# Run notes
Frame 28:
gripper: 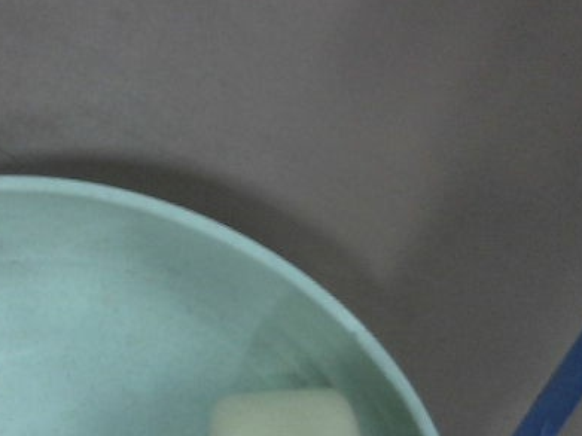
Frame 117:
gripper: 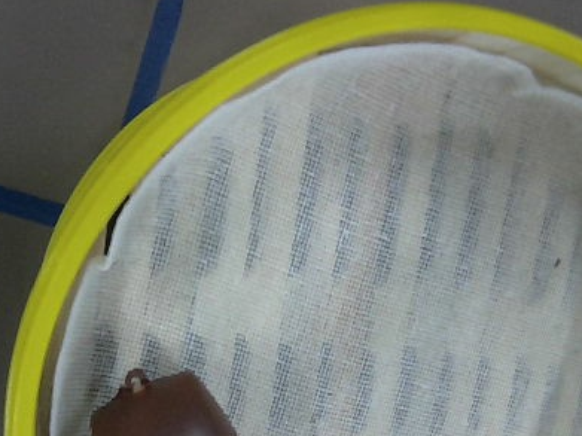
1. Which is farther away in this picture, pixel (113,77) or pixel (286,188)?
pixel (113,77)
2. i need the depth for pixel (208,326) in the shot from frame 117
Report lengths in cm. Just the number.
20.6
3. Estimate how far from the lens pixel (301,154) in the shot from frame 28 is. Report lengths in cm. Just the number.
16.3
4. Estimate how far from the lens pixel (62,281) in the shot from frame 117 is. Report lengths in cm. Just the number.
15.8
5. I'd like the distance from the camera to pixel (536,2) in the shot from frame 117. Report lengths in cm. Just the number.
31.9
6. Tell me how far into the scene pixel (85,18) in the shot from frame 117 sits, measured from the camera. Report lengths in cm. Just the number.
26.8
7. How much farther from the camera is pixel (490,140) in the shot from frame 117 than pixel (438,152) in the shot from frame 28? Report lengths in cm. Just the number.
5.8
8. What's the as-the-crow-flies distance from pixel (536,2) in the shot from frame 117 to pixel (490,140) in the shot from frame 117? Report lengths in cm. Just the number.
12.8
